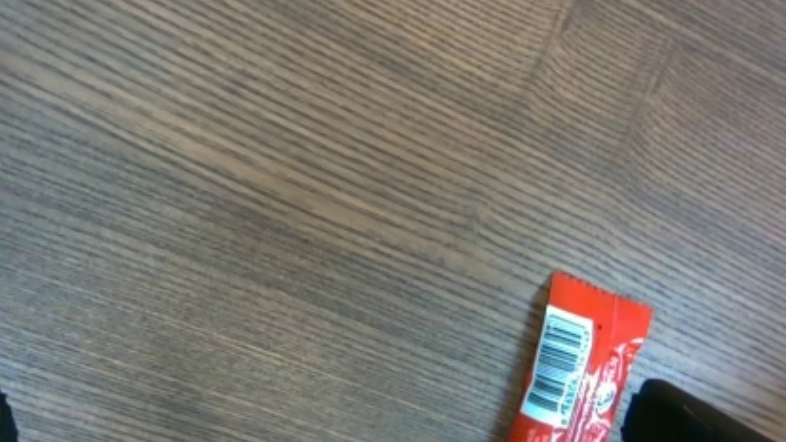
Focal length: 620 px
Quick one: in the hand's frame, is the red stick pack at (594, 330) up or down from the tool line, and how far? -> 4.3 cm down
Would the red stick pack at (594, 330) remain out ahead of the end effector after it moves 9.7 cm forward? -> no
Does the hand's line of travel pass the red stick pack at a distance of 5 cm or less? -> no
